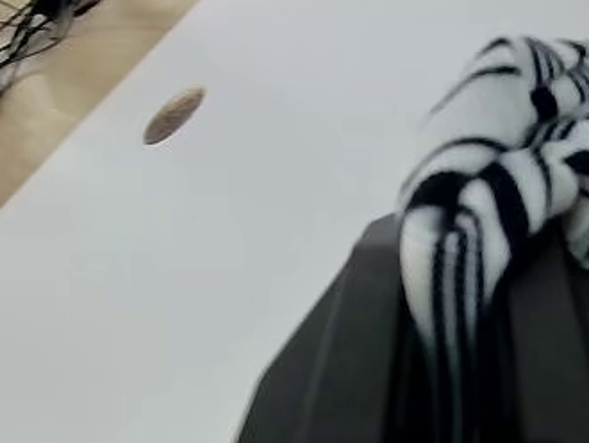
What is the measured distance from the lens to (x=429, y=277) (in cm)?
6.2

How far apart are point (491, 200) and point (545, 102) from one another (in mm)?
23

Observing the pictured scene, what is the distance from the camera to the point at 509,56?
7.7 cm

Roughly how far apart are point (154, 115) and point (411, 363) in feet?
1.253

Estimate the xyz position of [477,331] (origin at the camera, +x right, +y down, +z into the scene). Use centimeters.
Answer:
(2.1, 1.3, 6.1)

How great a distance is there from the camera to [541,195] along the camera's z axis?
64mm

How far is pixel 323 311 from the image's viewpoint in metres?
0.064

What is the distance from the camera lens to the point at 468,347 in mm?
62

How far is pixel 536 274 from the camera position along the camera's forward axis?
0.060 meters

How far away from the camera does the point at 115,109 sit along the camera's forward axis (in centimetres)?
47.5

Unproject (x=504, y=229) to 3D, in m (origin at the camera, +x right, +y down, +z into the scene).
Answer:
(0.025, 0.001, 0.061)

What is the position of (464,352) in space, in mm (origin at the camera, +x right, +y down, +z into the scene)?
(20, 16, 62)

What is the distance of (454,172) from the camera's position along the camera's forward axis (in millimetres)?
64

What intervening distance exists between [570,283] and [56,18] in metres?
0.869

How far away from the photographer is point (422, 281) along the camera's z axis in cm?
6.2

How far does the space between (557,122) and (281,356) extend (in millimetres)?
50
